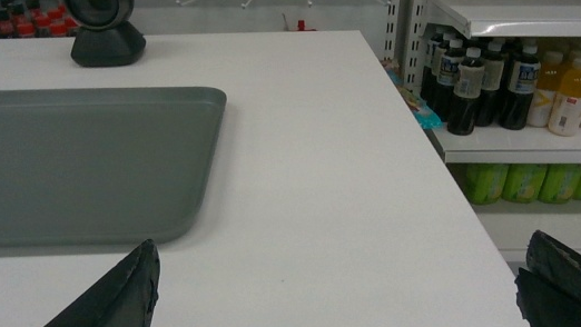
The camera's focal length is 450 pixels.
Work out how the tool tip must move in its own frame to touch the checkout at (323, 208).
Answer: 0.9 centimetres right, then 14.9 centimetres down, then 20.7 centimetres forward
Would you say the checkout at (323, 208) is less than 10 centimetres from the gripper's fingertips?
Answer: No
